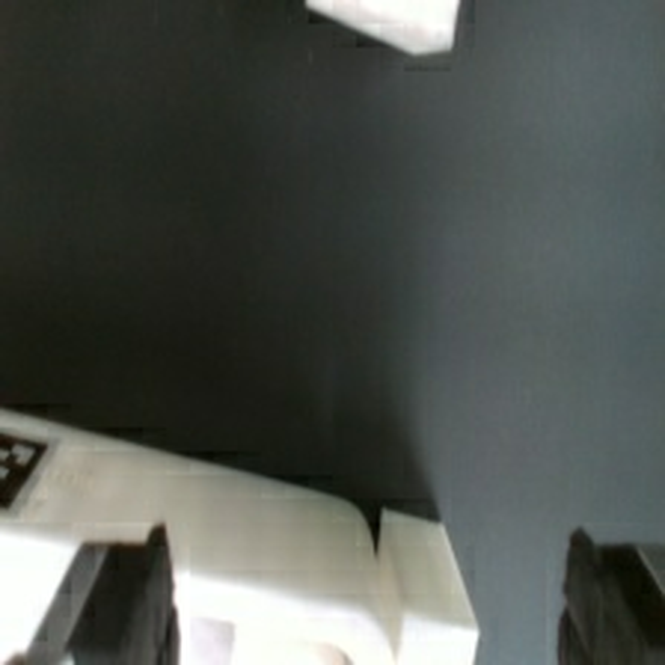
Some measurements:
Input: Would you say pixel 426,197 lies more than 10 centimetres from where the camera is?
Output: yes
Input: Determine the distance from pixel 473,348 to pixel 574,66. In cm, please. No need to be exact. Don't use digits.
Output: five centimetres
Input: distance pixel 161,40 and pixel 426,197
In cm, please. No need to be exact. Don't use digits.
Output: eight centimetres
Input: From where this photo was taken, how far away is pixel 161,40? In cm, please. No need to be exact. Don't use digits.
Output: twelve centimetres
